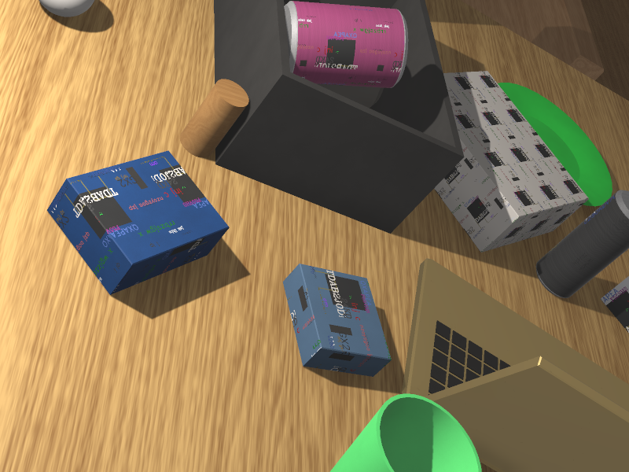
What's the camera's distance to the box at [502, 169] in cm? Reply in plain English.
From where the picture was taken, the box at [502, 169] is about 111.0 cm away.
Assess if the laptop at [516, 398] is at a larger distance from the camera than the can at [346, 44]. Reply YES or NO.
NO
Please give distance of the spot at pixel [438, 255] from the laptop at [516, 398]. Report lengths in cm. Reply in plain English.
Measured point to point, the spot at pixel [438, 255] and the laptop at [516, 398] are 31.2 cm apart.
Which is nearer to us in this shot, the spot at pixel [331, 19] or the spot at pixel [505, 185]? Reply in plain English.
In this photo, of the spot at pixel [331, 19] and the spot at pixel [505, 185], the one closer to the camera is the spot at pixel [331, 19].
